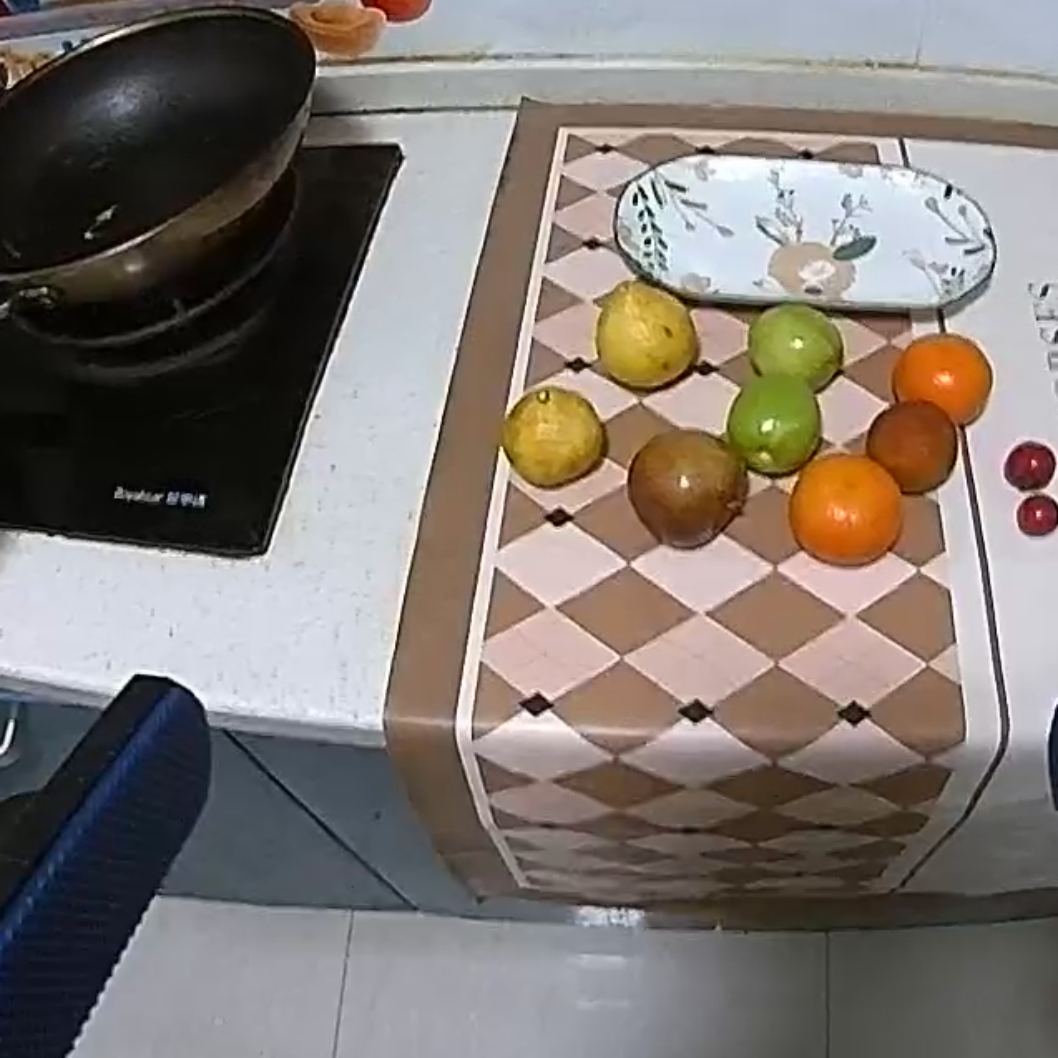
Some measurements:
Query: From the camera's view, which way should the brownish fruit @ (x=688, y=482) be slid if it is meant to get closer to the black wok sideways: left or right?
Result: Left
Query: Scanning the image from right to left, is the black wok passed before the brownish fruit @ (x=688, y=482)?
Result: No
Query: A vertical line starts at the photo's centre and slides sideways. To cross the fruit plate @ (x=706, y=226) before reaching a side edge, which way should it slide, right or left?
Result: Right
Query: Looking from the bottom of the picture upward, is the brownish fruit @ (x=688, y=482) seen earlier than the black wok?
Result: Yes
